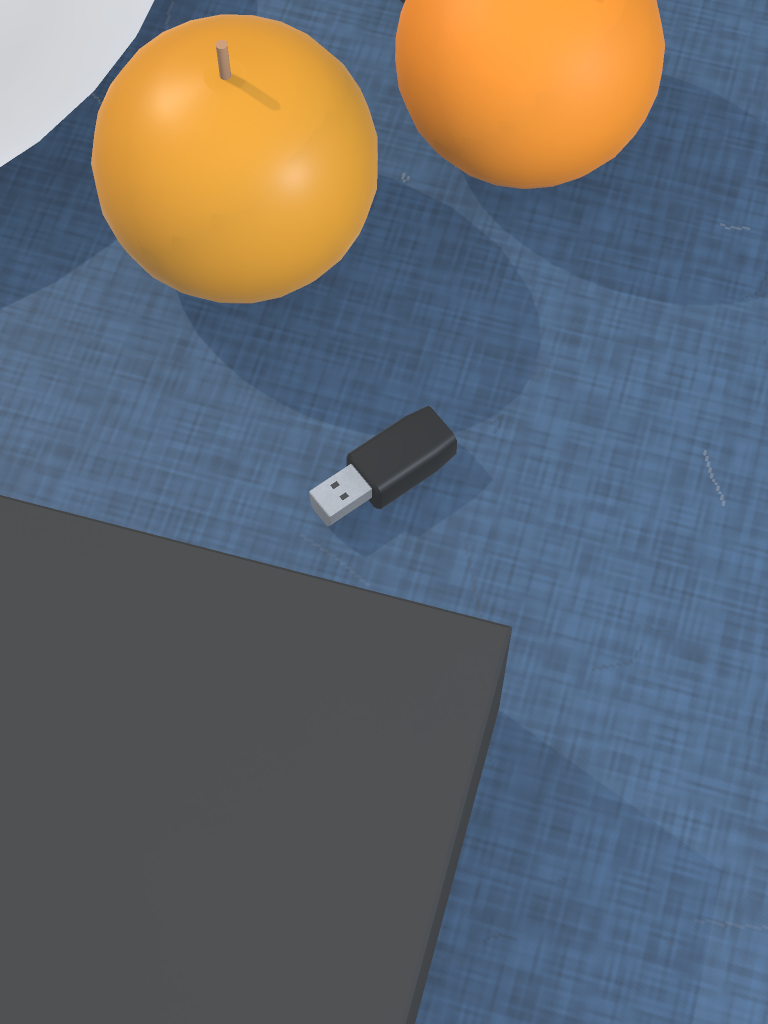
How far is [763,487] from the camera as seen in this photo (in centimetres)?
41.9

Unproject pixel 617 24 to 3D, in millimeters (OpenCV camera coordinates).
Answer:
(53, -111, 410)

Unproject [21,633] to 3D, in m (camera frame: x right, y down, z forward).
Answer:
(-0.070, 0.024, 0.351)

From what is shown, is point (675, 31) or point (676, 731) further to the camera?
point (675, 31)

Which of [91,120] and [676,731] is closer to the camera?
[676,731]

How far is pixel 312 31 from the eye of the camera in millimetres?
477

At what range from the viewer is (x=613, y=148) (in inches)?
16.87

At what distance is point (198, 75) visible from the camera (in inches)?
15.52

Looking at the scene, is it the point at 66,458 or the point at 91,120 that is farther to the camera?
the point at 91,120

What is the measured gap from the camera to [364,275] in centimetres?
44.4

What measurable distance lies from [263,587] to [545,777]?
80 mm

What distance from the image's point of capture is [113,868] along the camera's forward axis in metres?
0.331

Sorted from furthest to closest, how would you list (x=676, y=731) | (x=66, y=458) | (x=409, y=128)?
(x=409, y=128)
(x=66, y=458)
(x=676, y=731)

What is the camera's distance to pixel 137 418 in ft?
1.401

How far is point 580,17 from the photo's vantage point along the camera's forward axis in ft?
1.334

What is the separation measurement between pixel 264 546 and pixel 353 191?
8.3 cm

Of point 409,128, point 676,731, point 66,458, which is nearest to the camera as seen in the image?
point 676,731

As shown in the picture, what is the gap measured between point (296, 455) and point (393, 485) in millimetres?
28

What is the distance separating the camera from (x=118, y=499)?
41.8 centimetres

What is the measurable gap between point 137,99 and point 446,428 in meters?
0.100

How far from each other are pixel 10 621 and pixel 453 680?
8.7 centimetres

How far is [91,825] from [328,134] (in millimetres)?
160

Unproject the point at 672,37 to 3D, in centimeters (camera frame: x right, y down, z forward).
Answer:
(7.6, -12.5, 47.6)
